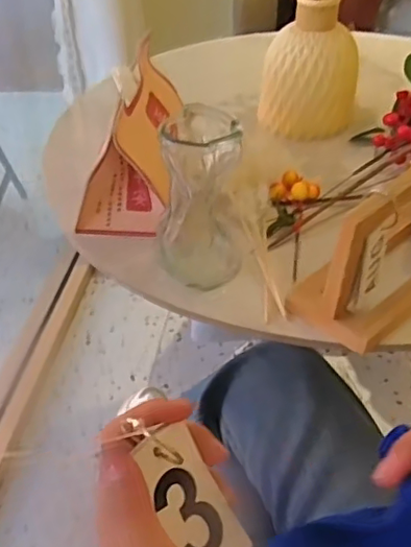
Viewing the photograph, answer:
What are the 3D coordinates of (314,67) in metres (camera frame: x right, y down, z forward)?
(0.122, -0.231, 0.758)

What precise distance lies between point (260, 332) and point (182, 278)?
95 millimetres

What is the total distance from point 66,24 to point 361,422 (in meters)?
1.142

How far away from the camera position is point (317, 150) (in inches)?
32.35

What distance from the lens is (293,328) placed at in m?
0.550

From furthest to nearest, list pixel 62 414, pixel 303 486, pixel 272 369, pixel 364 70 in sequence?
pixel 62 414 → pixel 364 70 → pixel 272 369 → pixel 303 486

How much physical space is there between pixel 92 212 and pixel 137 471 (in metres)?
0.440

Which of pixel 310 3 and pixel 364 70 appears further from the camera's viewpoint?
pixel 364 70

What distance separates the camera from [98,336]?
4.969 feet

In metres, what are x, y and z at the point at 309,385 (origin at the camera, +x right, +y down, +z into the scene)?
(0.098, 0.107, 0.589)

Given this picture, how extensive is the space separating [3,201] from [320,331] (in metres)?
1.429

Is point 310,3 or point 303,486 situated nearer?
point 303,486

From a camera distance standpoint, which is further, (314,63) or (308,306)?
(314,63)

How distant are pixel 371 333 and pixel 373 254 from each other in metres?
0.065

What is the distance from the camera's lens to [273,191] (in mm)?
676

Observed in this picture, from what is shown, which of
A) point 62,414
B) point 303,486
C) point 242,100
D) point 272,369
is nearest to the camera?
point 303,486

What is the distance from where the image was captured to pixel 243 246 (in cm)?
61.5

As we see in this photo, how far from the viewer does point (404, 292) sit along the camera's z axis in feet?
1.871

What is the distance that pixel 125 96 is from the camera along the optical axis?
641mm

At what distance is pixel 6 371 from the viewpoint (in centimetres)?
144.0

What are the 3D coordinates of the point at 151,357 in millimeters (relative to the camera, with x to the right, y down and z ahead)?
(-128, 201, 1464)

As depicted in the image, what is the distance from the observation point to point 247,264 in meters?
0.609

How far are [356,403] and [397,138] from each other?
0.307 metres
